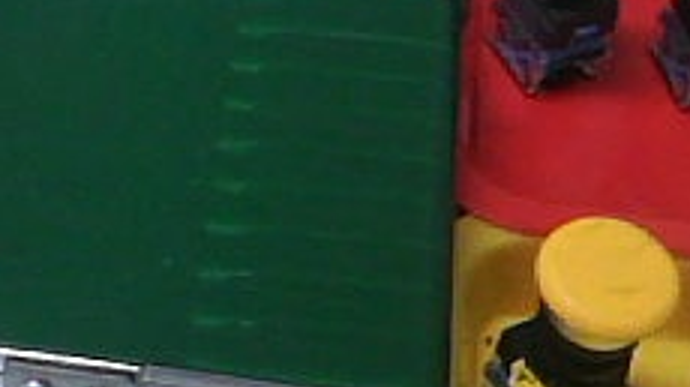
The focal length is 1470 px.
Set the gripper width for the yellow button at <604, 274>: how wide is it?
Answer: about 3.7 centimetres
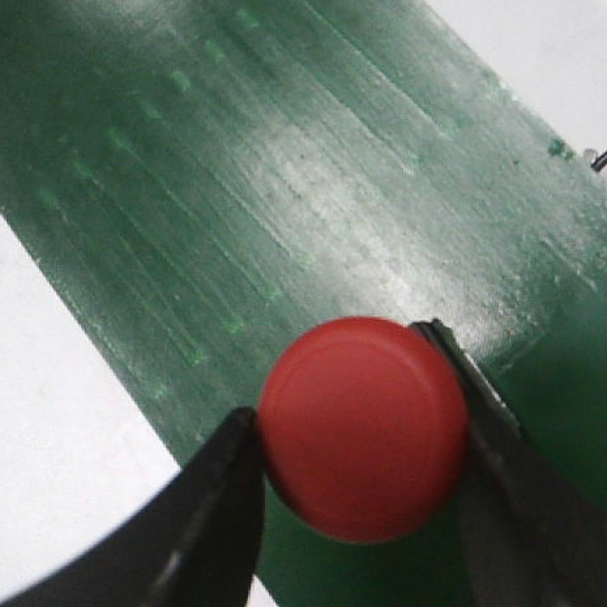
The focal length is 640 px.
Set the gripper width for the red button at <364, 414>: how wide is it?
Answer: about 3.4 centimetres
